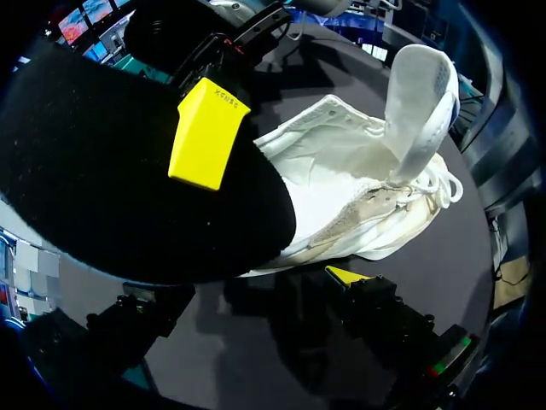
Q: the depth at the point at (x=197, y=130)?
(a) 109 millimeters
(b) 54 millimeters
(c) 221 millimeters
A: b
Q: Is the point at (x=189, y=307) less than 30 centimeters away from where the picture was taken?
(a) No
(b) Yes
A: b
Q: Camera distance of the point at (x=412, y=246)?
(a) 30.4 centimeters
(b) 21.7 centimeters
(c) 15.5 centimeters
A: c
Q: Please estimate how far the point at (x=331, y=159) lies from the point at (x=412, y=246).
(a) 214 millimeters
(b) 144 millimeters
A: b
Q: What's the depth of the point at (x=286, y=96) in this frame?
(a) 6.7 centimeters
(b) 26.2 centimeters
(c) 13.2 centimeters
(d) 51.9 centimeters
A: b
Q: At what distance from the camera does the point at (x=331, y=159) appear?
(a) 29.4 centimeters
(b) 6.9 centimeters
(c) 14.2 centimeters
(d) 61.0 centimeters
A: c
